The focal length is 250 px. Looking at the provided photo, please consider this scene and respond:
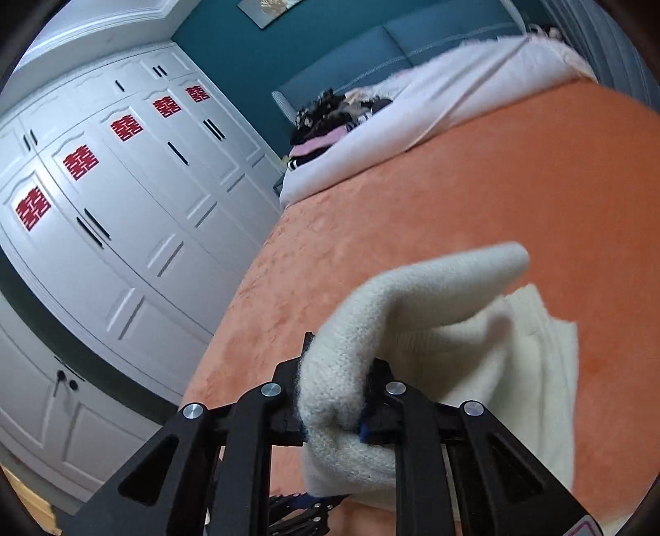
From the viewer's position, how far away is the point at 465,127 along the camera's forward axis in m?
0.695

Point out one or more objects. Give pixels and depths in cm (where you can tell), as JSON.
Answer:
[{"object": "white quilt", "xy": [433, 111], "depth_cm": 73.9}, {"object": "blue headboard", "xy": [371, 54]}]

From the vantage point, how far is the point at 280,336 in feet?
1.681

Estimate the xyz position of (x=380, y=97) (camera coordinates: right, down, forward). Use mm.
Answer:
(233, -857, 980)

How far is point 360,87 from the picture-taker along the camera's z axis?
1342mm

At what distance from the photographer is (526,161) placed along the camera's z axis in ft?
1.339

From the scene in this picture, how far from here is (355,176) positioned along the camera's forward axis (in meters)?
0.923

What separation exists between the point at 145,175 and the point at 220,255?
0.691m

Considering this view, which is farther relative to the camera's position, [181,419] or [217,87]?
[217,87]

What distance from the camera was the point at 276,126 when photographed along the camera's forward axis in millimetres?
1854

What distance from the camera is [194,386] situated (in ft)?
1.918

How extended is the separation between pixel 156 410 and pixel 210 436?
1265mm

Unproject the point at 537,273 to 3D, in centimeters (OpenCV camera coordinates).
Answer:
(27.7, -0.5, 26.2)

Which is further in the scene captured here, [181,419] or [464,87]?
[464,87]

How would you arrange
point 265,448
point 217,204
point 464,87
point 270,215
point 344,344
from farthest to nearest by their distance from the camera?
1. point 270,215
2. point 217,204
3. point 464,87
4. point 344,344
5. point 265,448

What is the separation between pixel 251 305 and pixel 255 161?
1611mm

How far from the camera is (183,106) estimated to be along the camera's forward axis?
133.9 centimetres

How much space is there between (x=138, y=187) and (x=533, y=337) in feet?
5.333
